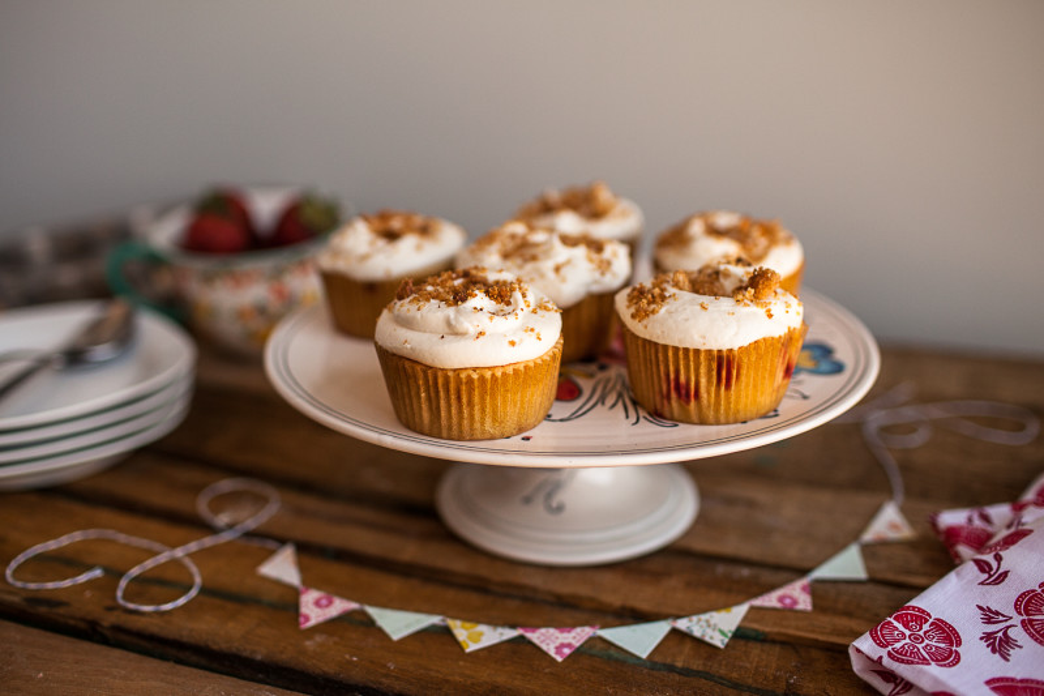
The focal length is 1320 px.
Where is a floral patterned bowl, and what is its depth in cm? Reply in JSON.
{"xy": [219, 281], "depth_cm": 69.2}
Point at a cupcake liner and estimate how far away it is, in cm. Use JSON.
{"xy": [471, 396], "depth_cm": 49.2}
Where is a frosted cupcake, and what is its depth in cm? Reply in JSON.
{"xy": [470, 354], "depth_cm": 48.7}
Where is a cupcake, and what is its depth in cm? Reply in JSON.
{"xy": [710, 342], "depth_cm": 49.1}
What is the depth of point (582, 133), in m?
0.725
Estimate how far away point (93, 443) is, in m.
0.589
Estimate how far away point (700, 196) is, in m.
0.716
